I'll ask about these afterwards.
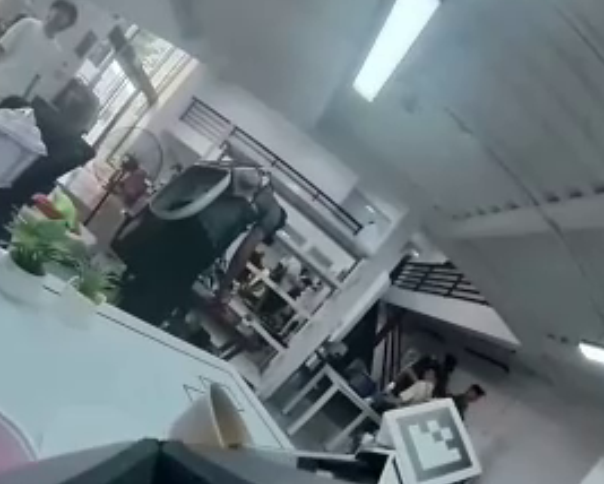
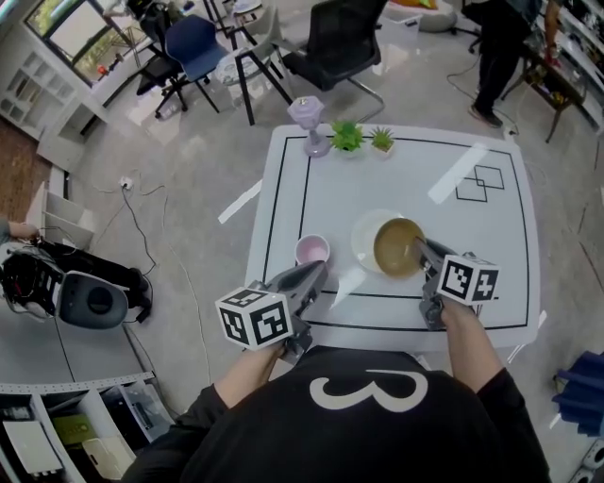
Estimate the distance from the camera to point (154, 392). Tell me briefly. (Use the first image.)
Looks like 0.39 meters.
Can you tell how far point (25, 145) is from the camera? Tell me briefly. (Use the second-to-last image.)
Close to 0.25 meters.
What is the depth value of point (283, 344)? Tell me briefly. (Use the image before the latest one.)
About 3.81 meters from the camera.
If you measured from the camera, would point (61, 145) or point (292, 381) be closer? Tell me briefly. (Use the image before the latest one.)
point (61, 145)
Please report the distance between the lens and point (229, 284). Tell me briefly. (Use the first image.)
2.06 meters.
